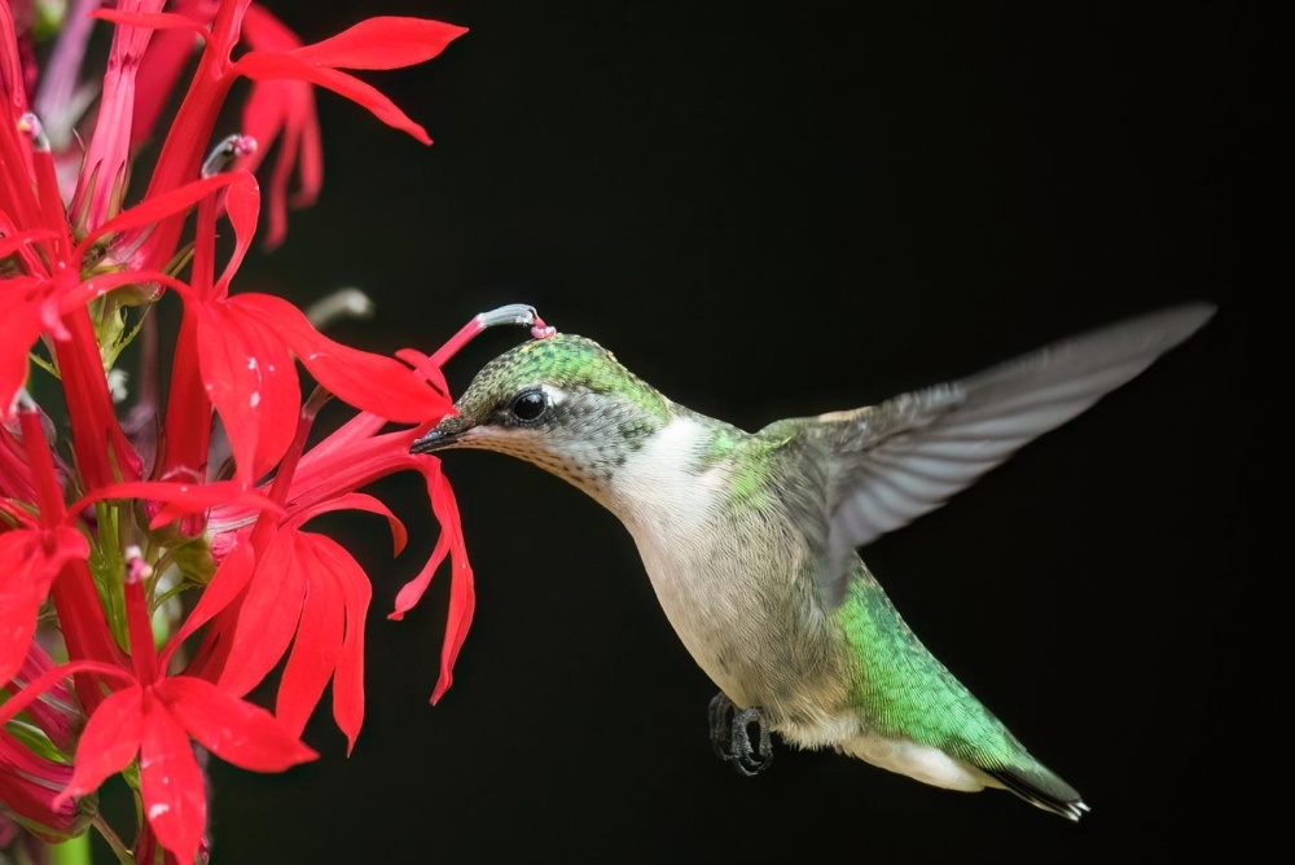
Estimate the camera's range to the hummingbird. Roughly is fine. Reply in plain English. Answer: The camera is separated from the hummingbird by 237mm.
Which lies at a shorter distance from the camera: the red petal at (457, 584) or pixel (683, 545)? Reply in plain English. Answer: In this photo, of the red petal at (457, 584) and pixel (683, 545), the one closer to the camera is the red petal at (457, 584).
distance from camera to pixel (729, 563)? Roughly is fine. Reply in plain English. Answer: The range from the camera to pixel (729, 563) is 231mm.
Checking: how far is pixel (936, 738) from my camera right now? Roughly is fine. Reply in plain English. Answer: The depth of pixel (936, 738) is 253mm.
